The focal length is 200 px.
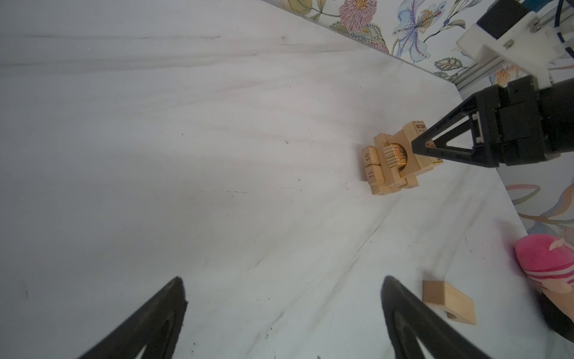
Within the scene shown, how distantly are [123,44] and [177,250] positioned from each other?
0.758 feet

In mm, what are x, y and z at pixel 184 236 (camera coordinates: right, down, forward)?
(-95, 56, 192)

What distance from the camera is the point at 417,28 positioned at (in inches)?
20.70

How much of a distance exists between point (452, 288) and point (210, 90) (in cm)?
40.4

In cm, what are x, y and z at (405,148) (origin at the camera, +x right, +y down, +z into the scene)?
(16.6, -3.2, 27.7)

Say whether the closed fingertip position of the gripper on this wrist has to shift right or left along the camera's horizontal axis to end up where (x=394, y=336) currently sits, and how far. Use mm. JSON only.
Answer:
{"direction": "right", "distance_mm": 47}

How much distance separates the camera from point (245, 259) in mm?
207

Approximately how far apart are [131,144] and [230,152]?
98 millimetres

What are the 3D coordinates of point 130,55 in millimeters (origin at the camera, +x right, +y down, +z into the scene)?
(-179, -129, 234)

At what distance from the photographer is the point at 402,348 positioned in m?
0.08

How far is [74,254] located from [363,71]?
0.51 meters

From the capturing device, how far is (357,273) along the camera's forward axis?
254 mm

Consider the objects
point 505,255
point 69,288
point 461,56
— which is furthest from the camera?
point 461,56

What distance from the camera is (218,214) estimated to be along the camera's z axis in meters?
0.21

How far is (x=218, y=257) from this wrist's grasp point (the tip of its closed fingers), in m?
0.12

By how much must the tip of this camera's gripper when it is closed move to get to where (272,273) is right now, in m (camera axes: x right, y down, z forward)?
(-0.012, 0.047, 0.118)

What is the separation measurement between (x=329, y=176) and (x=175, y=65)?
244 mm

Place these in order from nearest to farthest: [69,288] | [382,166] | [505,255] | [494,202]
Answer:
[69,288], [382,166], [505,255], [494,202]

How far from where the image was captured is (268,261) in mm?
215

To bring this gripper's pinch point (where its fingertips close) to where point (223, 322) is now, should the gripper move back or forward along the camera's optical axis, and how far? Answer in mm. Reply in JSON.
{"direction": "forward", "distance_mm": 87}

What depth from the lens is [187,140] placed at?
0.23 m

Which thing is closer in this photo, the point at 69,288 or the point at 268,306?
the point at 69,288

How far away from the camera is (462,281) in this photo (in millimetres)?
327

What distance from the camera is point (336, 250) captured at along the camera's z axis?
0.25m

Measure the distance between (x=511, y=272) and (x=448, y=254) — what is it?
184 millimetres

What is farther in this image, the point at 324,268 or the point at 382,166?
the point at 382,166

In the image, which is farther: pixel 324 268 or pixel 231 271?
pixel 324 268
